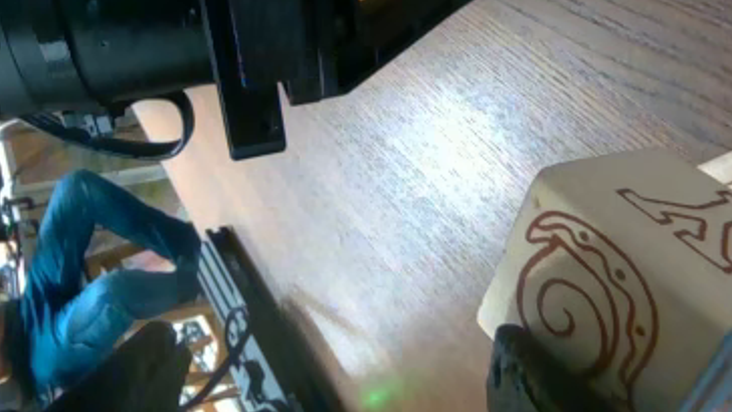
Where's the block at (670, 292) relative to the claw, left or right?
Right
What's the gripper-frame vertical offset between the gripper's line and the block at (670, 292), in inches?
0.7 inches up
